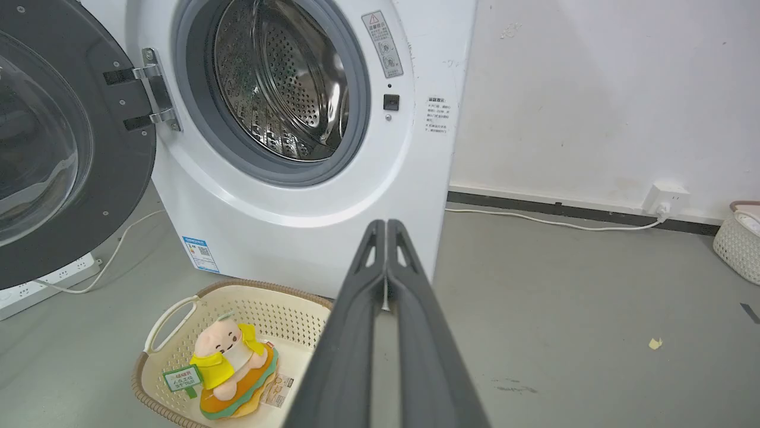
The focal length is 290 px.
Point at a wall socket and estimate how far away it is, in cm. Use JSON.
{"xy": [668, 194], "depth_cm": 82.7}
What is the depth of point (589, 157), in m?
0.861
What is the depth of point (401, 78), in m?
0.393
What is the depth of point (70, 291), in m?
0.731
